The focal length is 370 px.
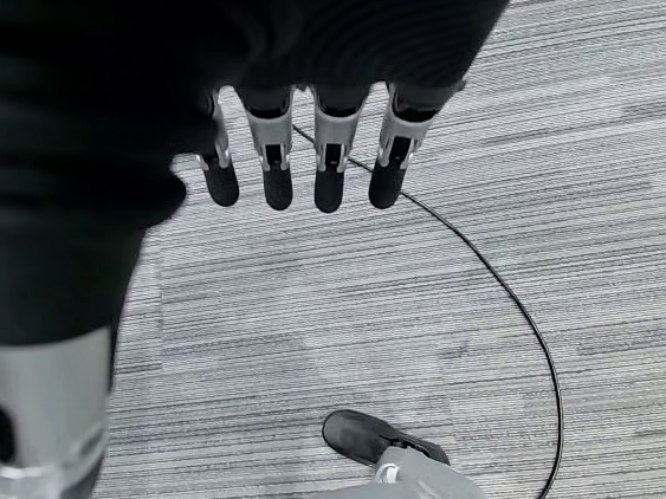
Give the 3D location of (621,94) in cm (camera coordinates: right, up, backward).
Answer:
(48.6, 26.2, -69.5)

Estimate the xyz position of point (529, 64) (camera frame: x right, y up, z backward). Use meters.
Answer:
(0.351, 0.331, -0.733)

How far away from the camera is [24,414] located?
6.7 centimetres

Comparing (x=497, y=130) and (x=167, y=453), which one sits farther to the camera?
(x=497, y=130)

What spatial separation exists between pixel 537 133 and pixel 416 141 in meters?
0.65

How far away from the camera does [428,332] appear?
601 millimetres

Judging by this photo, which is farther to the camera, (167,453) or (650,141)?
(650,141)

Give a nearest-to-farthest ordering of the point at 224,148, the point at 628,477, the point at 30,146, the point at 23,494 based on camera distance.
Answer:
the point at 30,146 → the point at 23,494 → the point at 224,148 → the point at 628,477

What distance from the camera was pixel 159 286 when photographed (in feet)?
2.17

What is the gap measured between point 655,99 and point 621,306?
363mm

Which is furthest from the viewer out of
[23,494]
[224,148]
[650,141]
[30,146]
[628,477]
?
[650,141]

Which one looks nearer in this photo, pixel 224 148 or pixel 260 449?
pixel 224 148

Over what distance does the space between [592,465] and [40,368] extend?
27.22 inches

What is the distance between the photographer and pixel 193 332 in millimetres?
625

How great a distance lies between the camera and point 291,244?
0.66 meters

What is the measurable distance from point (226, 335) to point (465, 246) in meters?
0.43

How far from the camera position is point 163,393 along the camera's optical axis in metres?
0.60

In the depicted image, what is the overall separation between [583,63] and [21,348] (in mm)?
892

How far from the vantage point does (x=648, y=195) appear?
2.098ft

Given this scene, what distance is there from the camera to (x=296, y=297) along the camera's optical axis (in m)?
0.63

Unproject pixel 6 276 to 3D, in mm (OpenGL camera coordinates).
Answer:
(-66, -5, -70)

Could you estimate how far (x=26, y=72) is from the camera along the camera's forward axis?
0.06 meters

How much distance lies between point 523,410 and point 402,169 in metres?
0.54
